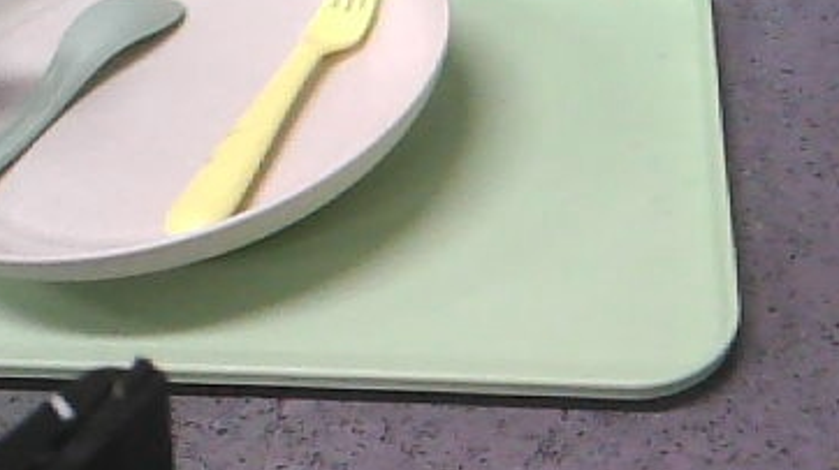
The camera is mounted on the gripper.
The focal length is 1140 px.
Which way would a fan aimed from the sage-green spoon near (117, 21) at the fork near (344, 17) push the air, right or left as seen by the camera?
right

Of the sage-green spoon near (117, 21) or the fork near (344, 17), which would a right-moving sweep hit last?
the fork

